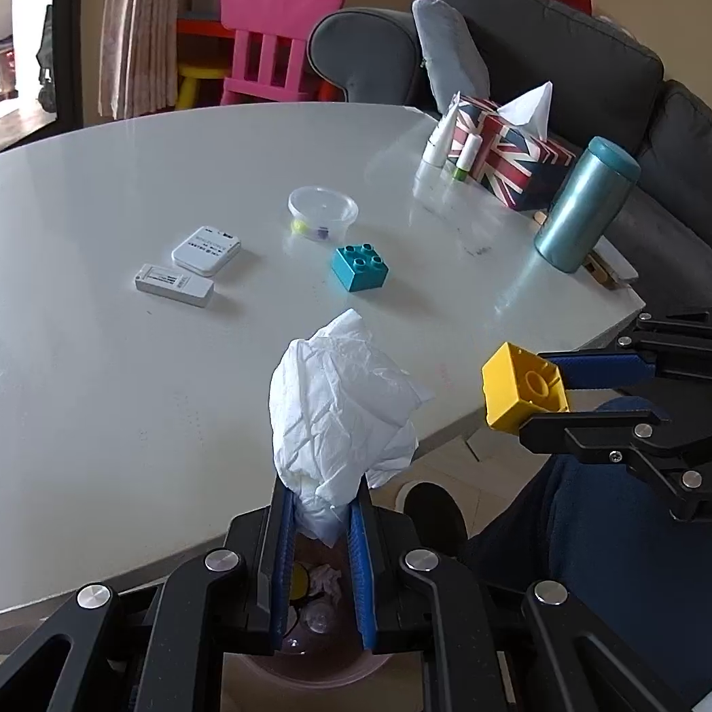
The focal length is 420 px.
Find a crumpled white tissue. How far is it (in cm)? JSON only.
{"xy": [340, 406], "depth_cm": 10.6}
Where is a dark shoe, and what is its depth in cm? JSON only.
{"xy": [433, 513], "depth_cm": 65.7}
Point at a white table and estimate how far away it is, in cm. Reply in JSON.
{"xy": [43, 359], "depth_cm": 22.9}
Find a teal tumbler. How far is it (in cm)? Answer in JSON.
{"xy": [583, 207], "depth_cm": 35.1}
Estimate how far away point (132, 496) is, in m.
0.198
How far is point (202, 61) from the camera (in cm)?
111.4
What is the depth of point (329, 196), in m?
0.352
